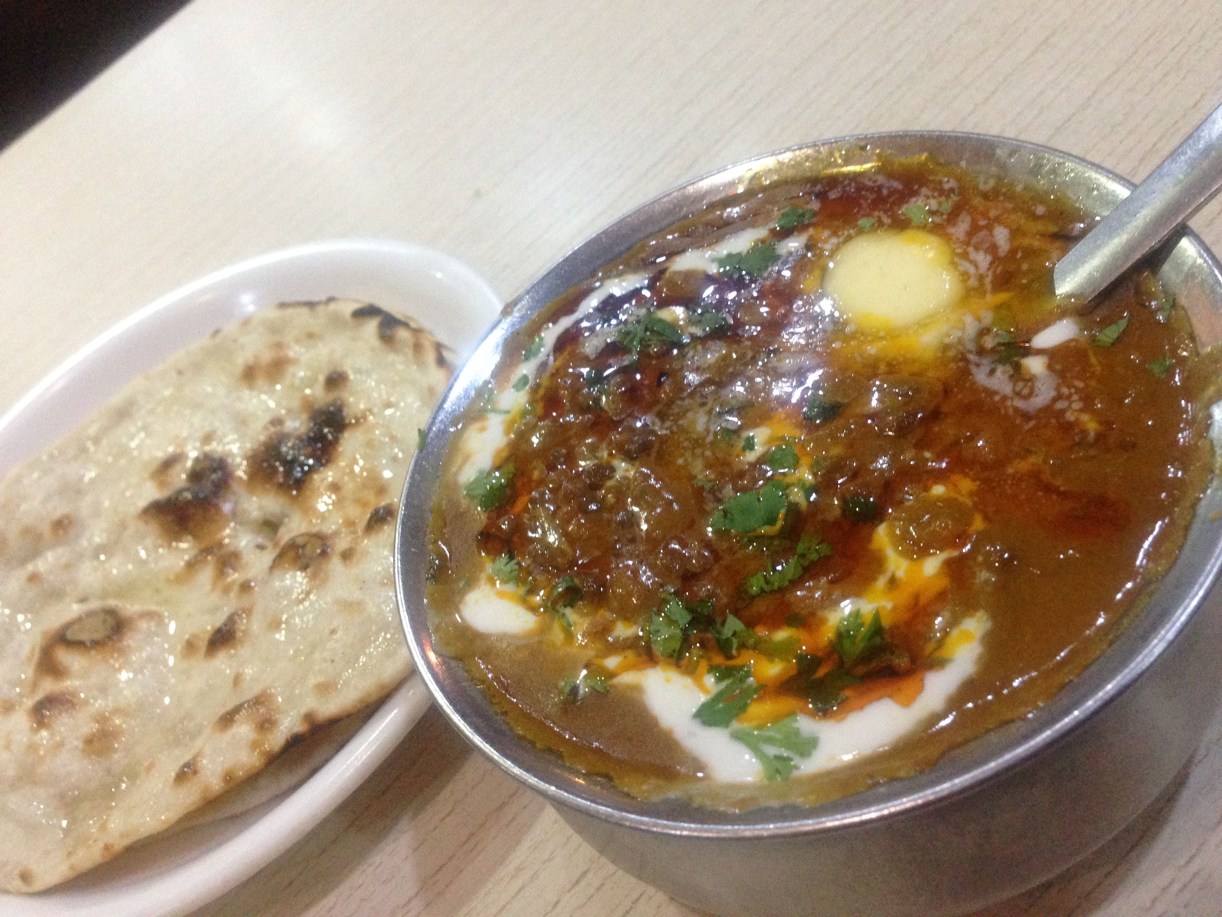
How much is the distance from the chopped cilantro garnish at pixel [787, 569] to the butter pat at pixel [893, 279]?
approximately 65 mm
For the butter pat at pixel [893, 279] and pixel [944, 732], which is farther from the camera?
the butter pat at pixel [893, 279]
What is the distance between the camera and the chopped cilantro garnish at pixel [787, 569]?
approximately 211 mm
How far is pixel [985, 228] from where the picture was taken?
approximately 243 mm
